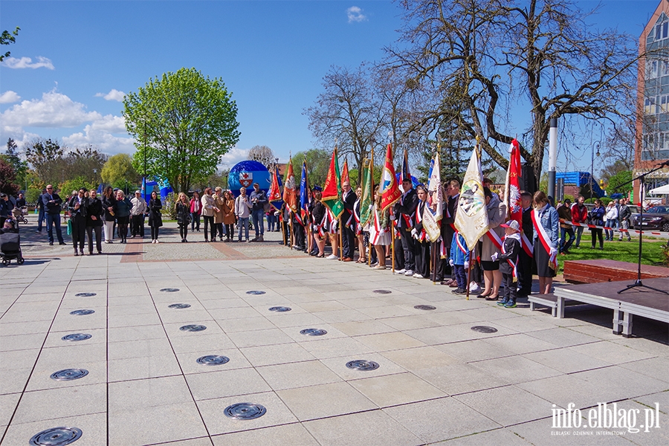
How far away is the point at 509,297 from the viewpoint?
8328 mm

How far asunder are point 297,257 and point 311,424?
10.7 meters

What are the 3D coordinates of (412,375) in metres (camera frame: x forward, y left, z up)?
(5.10, -0.77, -1.49)

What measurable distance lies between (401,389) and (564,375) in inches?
67.8

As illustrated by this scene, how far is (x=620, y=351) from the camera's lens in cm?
591

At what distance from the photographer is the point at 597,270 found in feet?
30.1

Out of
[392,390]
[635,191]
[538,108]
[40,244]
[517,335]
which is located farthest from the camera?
[635,191]

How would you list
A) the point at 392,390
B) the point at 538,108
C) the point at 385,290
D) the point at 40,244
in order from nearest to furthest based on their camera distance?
the point at 392,390 < the point at 385,290 < the point at 538,108 < the point at 40,244

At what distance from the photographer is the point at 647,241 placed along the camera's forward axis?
23797 mm

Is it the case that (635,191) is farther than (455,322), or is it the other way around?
(635,191)

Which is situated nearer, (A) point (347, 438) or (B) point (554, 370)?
(A) point (347, 438)

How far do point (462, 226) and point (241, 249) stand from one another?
9.35 meters

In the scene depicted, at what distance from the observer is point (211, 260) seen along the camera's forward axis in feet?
45.7

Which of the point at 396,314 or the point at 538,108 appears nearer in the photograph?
the point at 396,314

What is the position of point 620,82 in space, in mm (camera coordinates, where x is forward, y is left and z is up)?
(12758, -7017, 3458)

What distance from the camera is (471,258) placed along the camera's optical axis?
8.81 metres

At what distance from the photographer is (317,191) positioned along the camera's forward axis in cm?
1495

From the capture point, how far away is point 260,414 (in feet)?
13.6

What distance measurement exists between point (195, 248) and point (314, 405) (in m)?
12.9

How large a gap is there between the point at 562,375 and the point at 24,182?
7424 centimetres

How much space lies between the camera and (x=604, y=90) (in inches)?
506

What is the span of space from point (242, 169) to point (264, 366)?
30081 millimetres

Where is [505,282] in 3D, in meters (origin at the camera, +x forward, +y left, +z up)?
(8.47, -2.78, -0.96)
